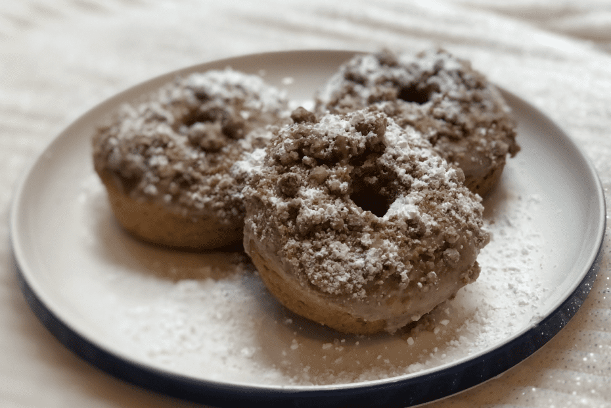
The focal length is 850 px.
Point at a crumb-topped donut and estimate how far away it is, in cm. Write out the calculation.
Location: (360, 222)
Edges: (251, 174), (478, 273)
Size in the image = √((478 - 251)² + (273 - 174)²) = 248 px
Real size ≈ 8.2 cm
Distance = focal length × real size / size in the image = 850 × 8.2 / 248 = 28.1 cm
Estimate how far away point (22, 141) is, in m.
0.41
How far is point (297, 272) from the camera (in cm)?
27.6
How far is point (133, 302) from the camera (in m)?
0.31
